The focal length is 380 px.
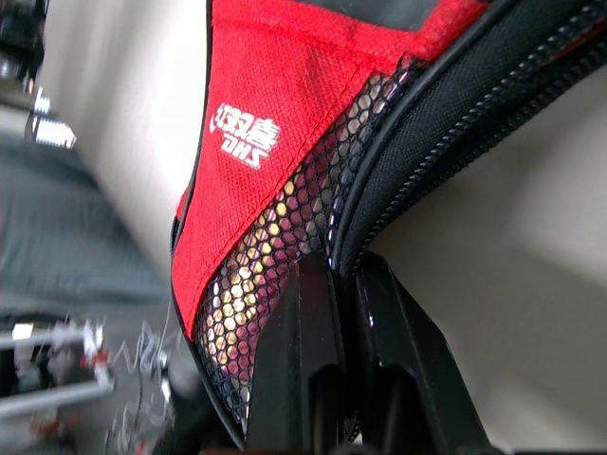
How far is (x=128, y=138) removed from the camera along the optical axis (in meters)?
0.312

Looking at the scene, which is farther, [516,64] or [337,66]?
[337,66]

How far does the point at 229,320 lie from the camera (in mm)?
113

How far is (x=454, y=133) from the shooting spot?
0.222 feet

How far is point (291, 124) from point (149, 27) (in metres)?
0.265

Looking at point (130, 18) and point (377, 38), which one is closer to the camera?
point (377, 38)

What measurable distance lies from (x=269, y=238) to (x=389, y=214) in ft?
0.119

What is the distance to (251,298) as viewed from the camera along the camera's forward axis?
107 millimetres

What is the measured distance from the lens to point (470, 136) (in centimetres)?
7.2

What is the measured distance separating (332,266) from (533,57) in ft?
0.172

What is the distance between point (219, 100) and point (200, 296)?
0.215ft

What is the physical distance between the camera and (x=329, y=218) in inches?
3.34

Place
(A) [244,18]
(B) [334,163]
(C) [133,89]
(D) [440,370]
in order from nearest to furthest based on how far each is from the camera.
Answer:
(D) [440,370], (B) [334,163], (A) [244,18], (C) [133,89]

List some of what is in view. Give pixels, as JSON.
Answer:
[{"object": "mesh panel", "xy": [276, 257]}]

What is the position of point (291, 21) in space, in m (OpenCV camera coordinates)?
(-0.002, -0.059, 0.107)

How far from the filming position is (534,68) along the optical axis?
0.063m

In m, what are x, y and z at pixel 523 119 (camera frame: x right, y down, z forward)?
(0.043, -0.021, 0.071)

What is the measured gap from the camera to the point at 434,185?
7.8 centimetres
